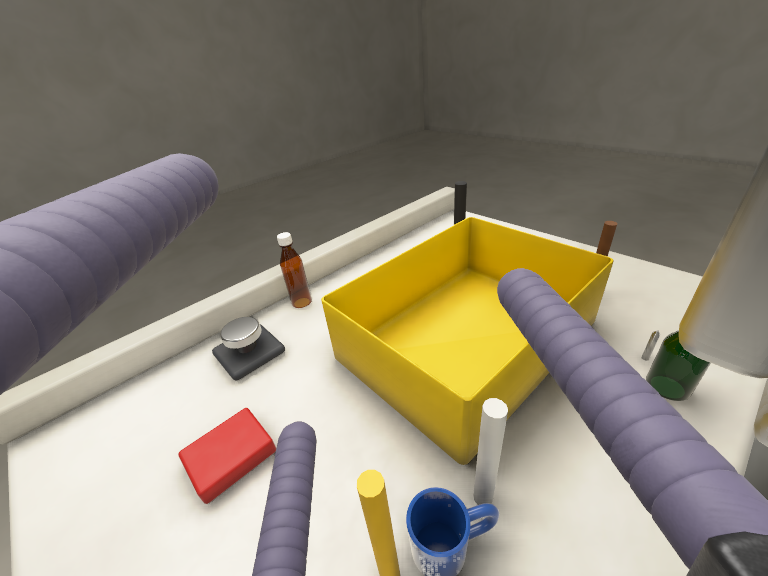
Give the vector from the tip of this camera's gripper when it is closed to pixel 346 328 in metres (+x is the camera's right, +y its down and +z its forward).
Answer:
(-0.039, 0.050, 0.384)

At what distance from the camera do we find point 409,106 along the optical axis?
5.623 metres

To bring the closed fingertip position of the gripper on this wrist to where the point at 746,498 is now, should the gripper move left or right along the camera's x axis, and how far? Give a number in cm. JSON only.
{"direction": "right", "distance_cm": 7.4}

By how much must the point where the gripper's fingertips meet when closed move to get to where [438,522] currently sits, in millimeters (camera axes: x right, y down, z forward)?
(76, 249, 256)

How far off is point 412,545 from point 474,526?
77mm

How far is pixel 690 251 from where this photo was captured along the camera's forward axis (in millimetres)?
2323

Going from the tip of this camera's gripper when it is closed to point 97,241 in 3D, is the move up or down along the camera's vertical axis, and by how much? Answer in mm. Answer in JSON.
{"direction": "up", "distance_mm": 16}

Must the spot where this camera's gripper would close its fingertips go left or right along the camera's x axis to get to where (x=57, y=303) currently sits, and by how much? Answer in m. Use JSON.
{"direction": "left", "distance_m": 0.027}

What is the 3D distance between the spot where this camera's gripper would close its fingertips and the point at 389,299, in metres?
0.527

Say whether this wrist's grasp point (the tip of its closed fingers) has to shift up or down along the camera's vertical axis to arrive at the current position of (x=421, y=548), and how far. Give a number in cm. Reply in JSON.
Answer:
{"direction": "down", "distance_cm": 22.4}

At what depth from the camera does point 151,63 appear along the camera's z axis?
3321mm

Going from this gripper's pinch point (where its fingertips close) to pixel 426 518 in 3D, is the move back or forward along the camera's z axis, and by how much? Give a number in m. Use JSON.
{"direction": "forward", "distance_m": 0.248}

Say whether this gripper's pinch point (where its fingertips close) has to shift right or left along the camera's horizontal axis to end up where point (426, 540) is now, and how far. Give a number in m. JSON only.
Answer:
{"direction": "right", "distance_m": 0.061}

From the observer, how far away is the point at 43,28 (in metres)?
2.803

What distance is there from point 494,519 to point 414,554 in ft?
0.283

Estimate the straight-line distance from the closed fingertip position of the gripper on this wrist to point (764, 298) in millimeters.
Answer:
206

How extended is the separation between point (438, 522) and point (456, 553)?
0.266 feet

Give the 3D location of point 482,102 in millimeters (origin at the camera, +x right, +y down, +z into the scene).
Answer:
(1389, -2615, 5080)

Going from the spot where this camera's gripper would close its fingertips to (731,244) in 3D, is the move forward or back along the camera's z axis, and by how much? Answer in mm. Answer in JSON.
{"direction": "forward", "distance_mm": 41}

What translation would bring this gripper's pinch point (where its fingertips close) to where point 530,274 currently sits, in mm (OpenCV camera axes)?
(67, -14, -14)
